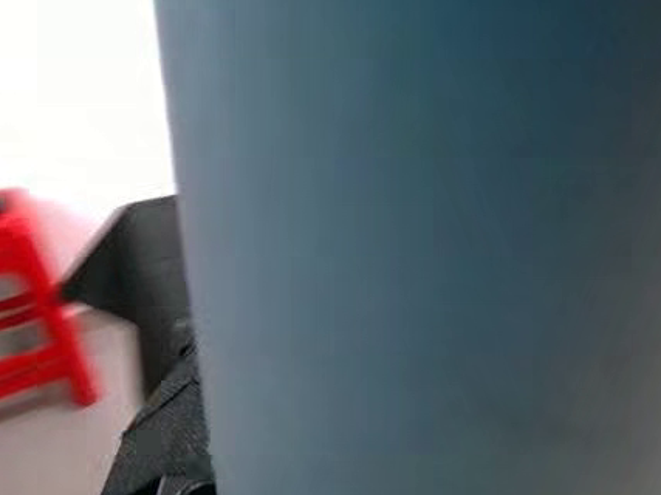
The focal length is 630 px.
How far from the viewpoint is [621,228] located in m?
0.04

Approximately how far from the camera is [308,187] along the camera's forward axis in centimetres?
4.4

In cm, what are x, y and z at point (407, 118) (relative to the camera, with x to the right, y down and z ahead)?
(0.5, -0.8, 4.0)

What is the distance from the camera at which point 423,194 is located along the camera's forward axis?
41 millimetres

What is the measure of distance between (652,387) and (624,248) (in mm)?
13

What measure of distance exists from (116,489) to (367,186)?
0.04 meters

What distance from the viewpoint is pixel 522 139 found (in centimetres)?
3.9

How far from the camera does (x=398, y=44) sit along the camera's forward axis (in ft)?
0.12

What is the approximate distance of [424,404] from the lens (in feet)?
0.16

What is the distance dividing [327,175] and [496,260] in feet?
0.04

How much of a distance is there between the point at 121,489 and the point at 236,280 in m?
0.03

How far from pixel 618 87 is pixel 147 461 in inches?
2.25

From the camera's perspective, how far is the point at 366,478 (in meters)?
0.05

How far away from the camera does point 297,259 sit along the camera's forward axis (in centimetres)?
4.7

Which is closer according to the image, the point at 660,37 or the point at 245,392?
the point at 660,37

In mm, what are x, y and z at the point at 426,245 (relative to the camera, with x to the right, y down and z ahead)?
(7, 0, 43)

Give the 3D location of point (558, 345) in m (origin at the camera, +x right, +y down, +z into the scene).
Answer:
(0.017, 0.007, 0.045)

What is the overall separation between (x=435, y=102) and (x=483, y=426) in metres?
0.03

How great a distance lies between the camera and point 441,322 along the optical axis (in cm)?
4.5
